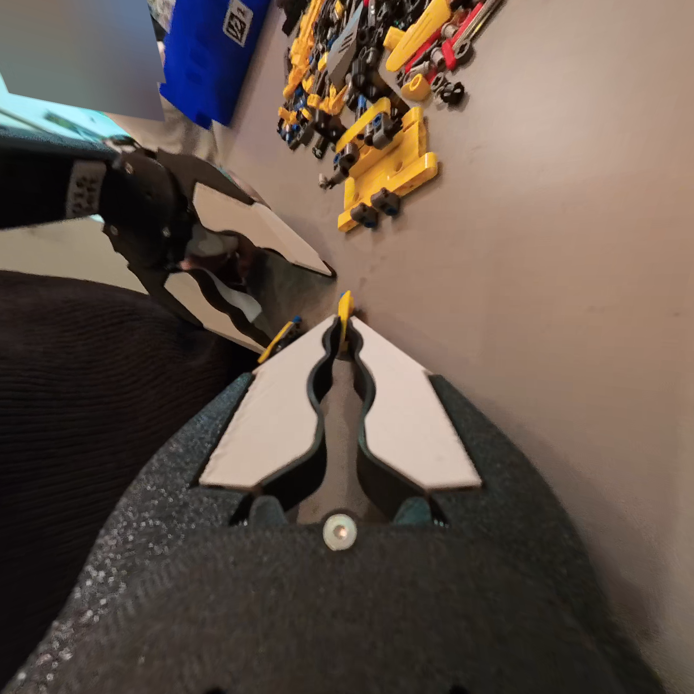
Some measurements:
Query: Give the 3D distance separating the surface at 271,476 and the surface at 546,92. Roughly is fine.
Result: Approximately 0.16 m.
Query: Next: the surface at 521,505 or the surface at 546,92, which is closer to the camera?
Result: The surface at 521,505.
Query: Is the surface at 611,308 less than 0.06 m out from the lens? True or false?
Result: False.
Query: What's the spatial distance between the surface at 611,308 and the surface at 136,188? Roughly is fine.
Result: Approximately 0.26 m.
Query: Which one is more in the foreground, the surface at 94,442 or the surface at 271,476?
Result: The surface at 271,476.
Query: Quick one: depth of the surface at 136,188? Roughly is fine.
Result: Approximately 0.19 m.
Query: Calculate the distance from the surface at 521,505 to the surface at 395,4. Roughly is fine.
Result: Approximately 0.26 m.
